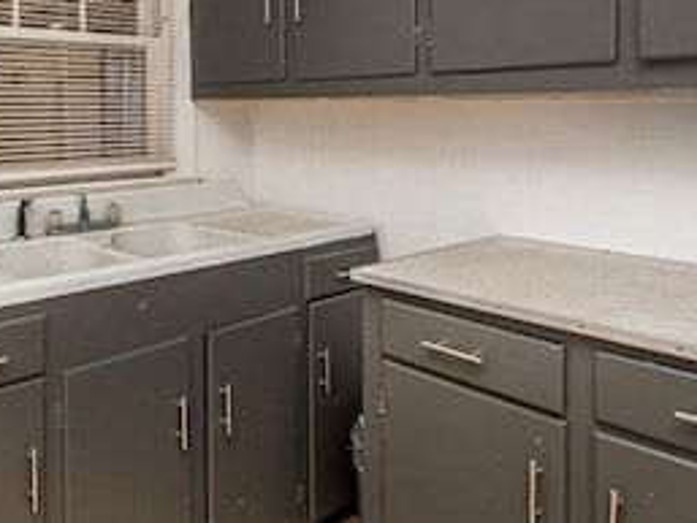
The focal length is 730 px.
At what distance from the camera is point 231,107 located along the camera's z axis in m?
2.88

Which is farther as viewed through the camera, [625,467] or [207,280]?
[207,280]

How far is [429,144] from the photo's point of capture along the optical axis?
2498mm

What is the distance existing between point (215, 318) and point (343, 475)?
2.72 ft

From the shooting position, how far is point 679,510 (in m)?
1.49

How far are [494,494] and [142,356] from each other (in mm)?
875

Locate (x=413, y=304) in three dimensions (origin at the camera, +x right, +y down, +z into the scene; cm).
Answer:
(13, 9, 178)

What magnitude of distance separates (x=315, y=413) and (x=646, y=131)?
128cm

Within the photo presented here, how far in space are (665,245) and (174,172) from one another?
1.61 meters

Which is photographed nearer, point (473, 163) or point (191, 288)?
point (191, 288)

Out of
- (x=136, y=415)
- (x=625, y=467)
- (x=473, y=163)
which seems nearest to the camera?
(x=625, y=467)

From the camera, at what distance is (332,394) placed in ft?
8.19

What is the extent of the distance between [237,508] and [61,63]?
4.92 ft

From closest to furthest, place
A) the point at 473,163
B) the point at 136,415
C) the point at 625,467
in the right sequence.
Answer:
the point at 625,467 < the point at 136,415 < the point at 473,163

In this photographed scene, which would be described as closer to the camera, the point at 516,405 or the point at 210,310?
the point at 516,405

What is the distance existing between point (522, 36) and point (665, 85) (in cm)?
34

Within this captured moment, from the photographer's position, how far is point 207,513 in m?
2.14

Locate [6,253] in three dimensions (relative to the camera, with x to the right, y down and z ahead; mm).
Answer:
(-1030, -21, 2068)

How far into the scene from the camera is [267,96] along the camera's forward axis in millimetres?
2425

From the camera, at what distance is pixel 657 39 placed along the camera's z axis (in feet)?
5.35

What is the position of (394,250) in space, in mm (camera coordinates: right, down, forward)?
(137, -55, 2634)

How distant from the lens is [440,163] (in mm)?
2485

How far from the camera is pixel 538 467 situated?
164 cm
